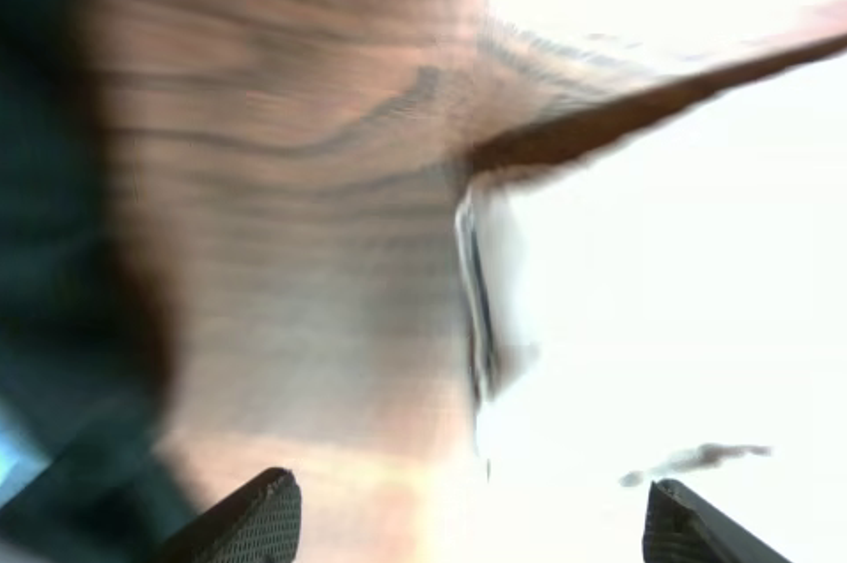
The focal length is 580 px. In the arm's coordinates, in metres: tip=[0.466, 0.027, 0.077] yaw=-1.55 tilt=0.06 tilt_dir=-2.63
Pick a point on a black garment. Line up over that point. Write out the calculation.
Black garment: pixel (15, 285)
Going straight down, the gripper lands at: (465, 286)
Gap right in the image ≈ -0.095 m
Gap up in the image ≈ 0.019 m
Image right, in the arm's axes = (cos(yaw), sin(yaw)) = (cos(-1.55), sin(-1.55)) = (0.021, -1.000)
Image up, in the arm's axes = (-sin(yaw), cos(yaw)) = (1.000, 0.021)
Move = gap right · image right + gap up · image up = -0.095 · (0.021, -1.000) + 0.019 · (1.000, 0.021) = (0.017, 0.095) m
Goal = tip + move = (0.466, 0.027) + (0.017, 0.095) = (0.483, 0.122) m
Distance to move = √(0.017² + 0.095²) = 0.097 m
Lined up already (within 0.02 m)? 0.097 ≥ 0.02, so no
